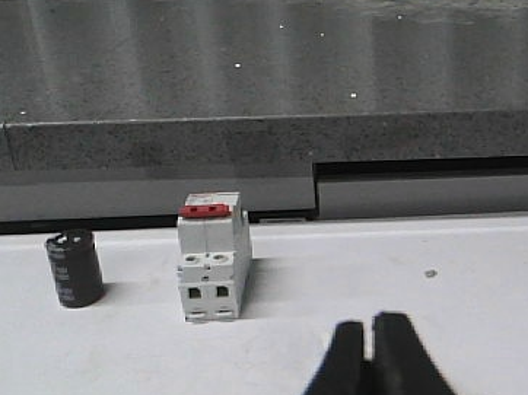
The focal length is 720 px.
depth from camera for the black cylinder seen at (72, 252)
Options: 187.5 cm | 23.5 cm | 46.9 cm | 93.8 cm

46.9 cm

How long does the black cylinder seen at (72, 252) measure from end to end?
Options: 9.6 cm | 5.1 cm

5.1 cm

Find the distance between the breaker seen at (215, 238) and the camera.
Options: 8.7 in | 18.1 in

18.1 in

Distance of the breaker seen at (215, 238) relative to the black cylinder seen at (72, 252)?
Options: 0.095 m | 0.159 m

0.095 m

